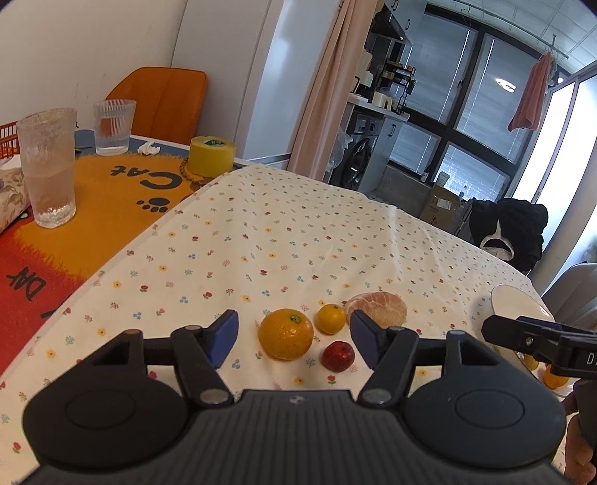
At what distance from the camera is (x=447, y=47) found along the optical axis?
1.923 m

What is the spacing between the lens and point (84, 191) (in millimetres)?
299

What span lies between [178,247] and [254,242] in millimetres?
84

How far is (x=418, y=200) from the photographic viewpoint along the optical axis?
2.552 meters

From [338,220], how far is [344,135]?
1.121 metres

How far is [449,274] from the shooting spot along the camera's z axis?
38.1 cm

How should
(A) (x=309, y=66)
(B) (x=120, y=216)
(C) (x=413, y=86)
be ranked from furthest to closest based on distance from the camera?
(C) (x=413, y=86), (A) (x=309, y=66), (B) (x=120, y=216)

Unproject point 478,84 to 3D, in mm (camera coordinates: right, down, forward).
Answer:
(1754, -1594, 1880)

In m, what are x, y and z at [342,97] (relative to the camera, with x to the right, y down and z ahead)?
(0.209, -0.695, 1.119)

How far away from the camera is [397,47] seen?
84.67 inches

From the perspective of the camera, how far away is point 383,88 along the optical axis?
2.382 metres

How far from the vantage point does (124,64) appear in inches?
29.87

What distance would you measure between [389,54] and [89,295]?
3060 millimetres

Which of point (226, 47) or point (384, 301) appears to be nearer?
point (384, 301)

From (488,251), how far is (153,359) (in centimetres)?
133.7

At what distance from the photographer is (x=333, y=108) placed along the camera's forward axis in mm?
1129

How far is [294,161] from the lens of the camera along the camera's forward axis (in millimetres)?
1202

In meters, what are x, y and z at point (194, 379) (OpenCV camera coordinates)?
(-0.028, 0.035, 0.066)

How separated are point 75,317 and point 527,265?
1453 mm

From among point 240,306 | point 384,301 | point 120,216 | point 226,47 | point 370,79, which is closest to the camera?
point 240,306

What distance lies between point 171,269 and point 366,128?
5.757 feet

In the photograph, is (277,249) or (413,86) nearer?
(277,249)

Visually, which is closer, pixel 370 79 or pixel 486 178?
pixel 370 79
